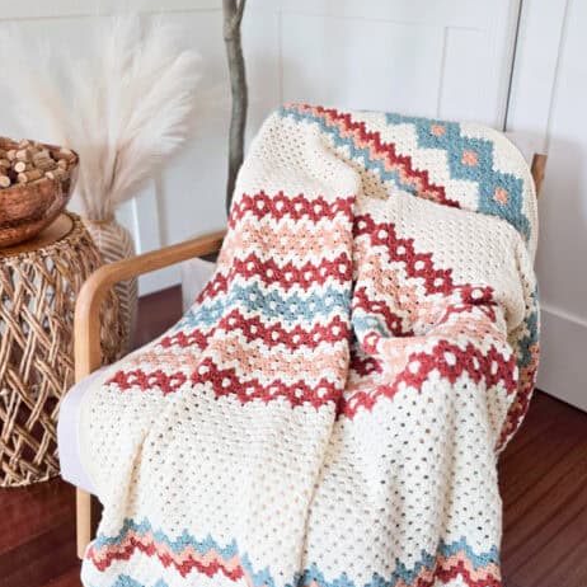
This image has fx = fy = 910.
The white chair cushion at (x=73, y=433) or the white vase at (x=126, y=289): which one is farther away from the camera?
Answer: The white vase.
Is it the wooden chair at (x=135, y=268) or point (x=93, y=5) that's farther from the camera?
Answer: Point (x=93, y=5).
Does the crochet blanket at (x=329, y=421) fall at a range of less than 2 m from the camera?
Answer: Yes.
Please identify which of point (x=563, y=221) and point (x=304, y=15) is nearest the camera.
Answer: Point (x=563, y=221).
Kindly provide the distance between the white chair cushion at (x=73, y=433) and the white vase at (x=126, y=289). [m]
Answer: 0.61 m.
the depth at point (x=388, y=76) in m?
Answer: 2.17 m.
need distance the wooden chair at (x=135, y=268) to the crochet blanket at (x=329, y=421)
[m]
Answer: 0.44 m.
Point (x=93, y=5) from point (x=388, y=76), distance in m?
Answer: 0.72 m.
